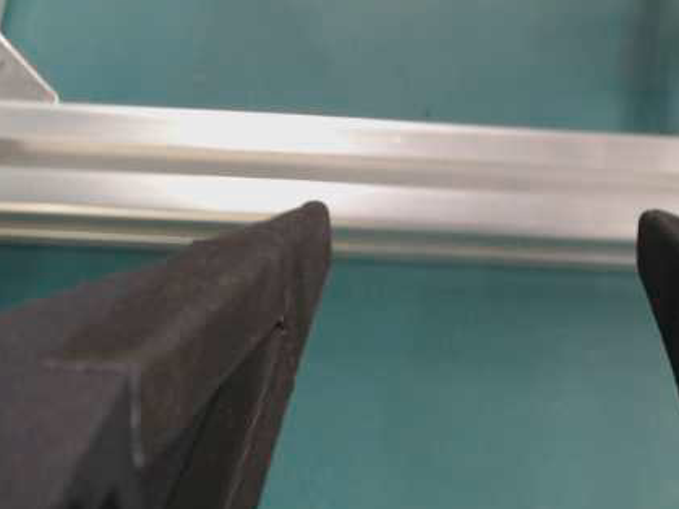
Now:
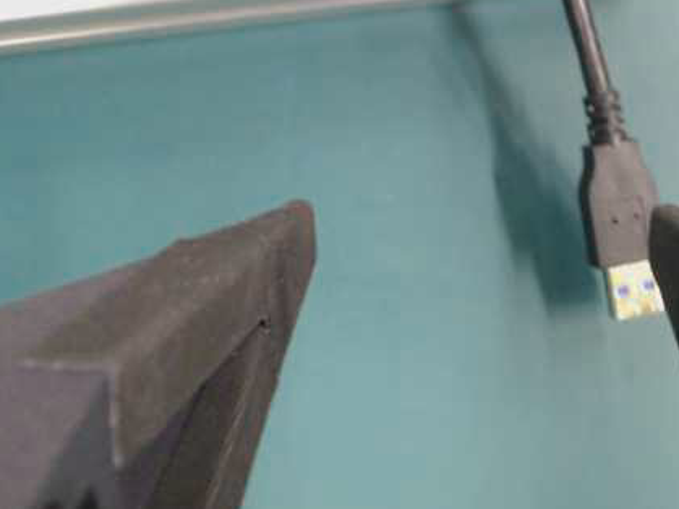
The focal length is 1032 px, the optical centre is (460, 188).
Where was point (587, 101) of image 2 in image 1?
out of view
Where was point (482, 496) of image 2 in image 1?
out of view
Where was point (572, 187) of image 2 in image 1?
out of view
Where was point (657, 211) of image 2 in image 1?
moved
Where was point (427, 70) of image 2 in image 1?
out of view
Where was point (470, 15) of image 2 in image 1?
out of view
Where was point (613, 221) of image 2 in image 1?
out of view
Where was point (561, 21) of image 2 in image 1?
out of view
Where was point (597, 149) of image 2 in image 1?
out of view
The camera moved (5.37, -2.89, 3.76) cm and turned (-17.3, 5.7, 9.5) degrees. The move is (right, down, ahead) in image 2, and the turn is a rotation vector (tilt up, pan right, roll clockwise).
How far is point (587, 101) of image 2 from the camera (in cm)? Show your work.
Match in image 1: out of view, so can't triangulate
Depth ≈ 22.7 cm
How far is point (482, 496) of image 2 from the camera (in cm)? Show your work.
Match in image 1: out of view, so can't triangulate
Depth ≈ 24.3 cm
